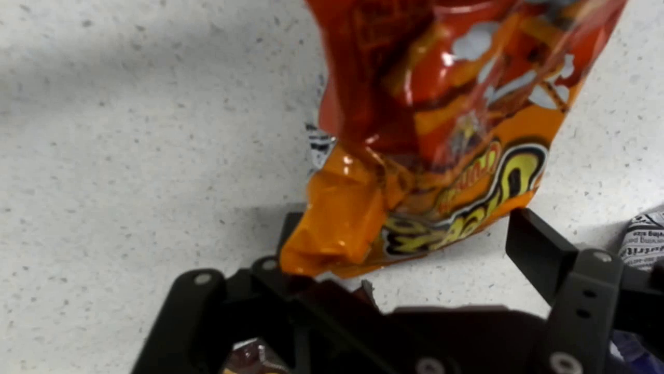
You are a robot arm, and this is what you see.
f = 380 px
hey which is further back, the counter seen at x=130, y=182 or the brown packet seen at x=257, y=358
the brown packet
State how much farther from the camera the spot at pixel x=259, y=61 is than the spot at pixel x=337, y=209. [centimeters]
about 3.2 cm
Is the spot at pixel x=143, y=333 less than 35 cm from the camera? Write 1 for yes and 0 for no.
1
